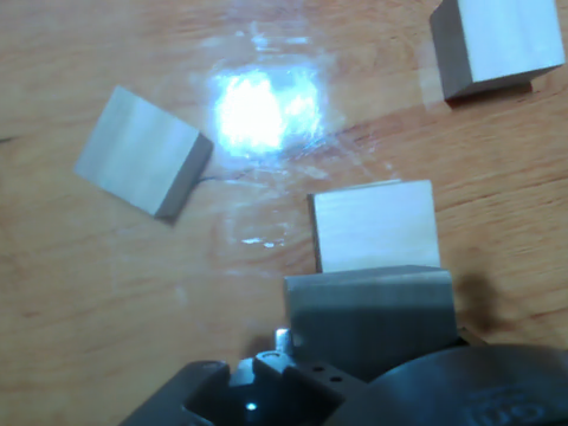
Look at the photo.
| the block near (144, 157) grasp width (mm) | 77 |
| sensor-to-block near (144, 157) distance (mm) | 333 |
